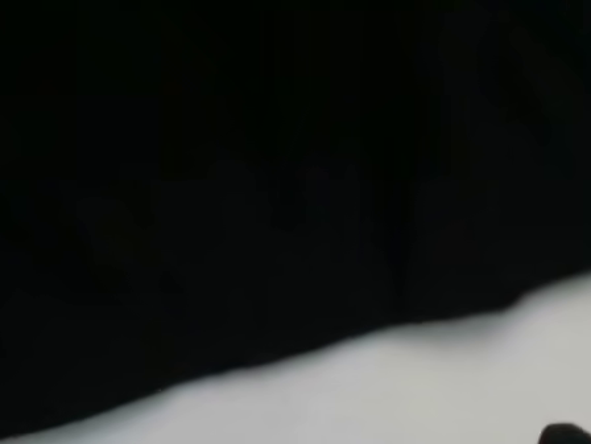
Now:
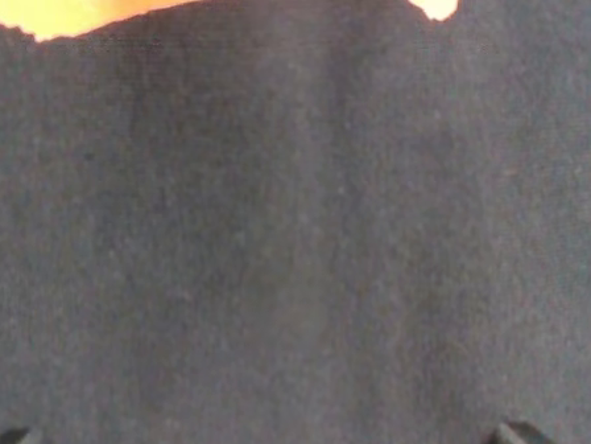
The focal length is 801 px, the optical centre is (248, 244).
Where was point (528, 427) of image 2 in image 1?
on the gripper
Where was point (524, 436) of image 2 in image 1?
on the gripper
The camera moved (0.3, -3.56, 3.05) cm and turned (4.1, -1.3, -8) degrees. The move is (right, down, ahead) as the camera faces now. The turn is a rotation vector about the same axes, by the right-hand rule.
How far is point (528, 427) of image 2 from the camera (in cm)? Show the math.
Match in image 1: it moves with the camera, so can't triangulate
Depth ≈ 11.6 cm
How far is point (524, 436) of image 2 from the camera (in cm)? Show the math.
Match in image 1: it moves with the camera, so can't triangulate
Depth ≈ 11.0 cm
